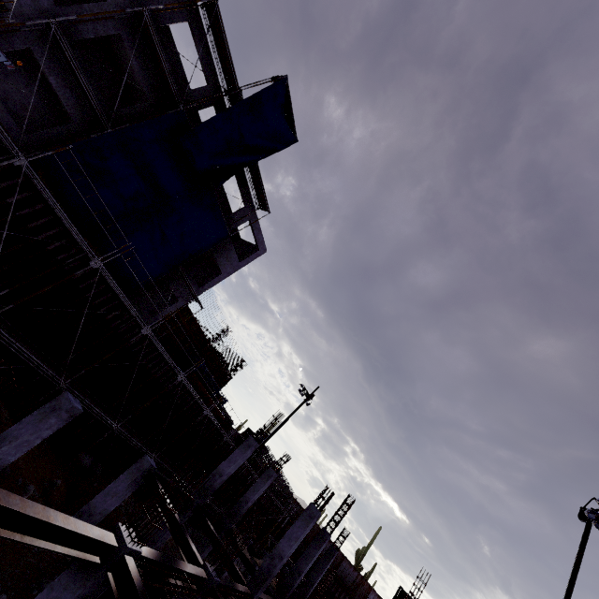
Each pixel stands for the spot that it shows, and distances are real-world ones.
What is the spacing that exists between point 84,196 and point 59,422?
11.0m

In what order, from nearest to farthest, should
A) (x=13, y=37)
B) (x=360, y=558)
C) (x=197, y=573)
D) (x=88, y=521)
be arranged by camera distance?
(x=197, y=573), (x=88, y=521), (x=13, y=37), (x=360, y=558)

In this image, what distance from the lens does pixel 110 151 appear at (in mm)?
14828

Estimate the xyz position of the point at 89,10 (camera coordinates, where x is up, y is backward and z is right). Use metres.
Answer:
(13.23, -13.73, -9.63)

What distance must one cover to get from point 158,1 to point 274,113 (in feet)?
25.5

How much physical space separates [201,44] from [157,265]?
13.1 m

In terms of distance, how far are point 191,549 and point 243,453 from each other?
687 centimetres

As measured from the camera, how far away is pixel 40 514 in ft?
15.7

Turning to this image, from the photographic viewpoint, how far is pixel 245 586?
12.9 metres

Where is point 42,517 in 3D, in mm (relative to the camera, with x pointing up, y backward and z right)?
(-3468, -4773, -4095)

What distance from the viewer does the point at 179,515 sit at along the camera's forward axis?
50.2 ft

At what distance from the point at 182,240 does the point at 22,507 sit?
16.5 metres

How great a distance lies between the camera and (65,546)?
5.39 meters

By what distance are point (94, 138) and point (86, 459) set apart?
16144 millimetres

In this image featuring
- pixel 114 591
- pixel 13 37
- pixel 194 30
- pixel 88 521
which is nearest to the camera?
pixel 114 591

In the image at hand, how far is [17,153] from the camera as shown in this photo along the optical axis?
10.2 meters

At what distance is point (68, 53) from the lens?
42.1 ft

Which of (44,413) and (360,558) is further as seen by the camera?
(360,558)

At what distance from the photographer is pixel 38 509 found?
4.82 meters

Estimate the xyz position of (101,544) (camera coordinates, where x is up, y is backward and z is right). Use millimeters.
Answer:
(-4874, -5965, -3942)

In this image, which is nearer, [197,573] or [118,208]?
[197,573]

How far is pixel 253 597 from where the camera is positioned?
1255 centimetres

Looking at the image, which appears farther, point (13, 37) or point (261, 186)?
point (261, 186)
